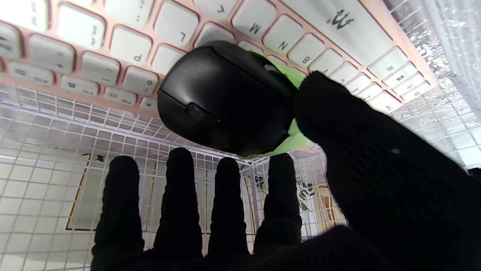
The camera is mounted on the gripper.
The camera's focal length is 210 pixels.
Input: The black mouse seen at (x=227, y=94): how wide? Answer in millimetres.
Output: Approximately 66 mm.
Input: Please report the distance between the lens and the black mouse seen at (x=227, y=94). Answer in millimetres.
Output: That's 96 mm.
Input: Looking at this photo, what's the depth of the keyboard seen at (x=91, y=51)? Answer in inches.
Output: About 3.6 in from the camera.
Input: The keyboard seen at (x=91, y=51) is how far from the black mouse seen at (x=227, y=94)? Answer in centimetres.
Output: 6.5 cm
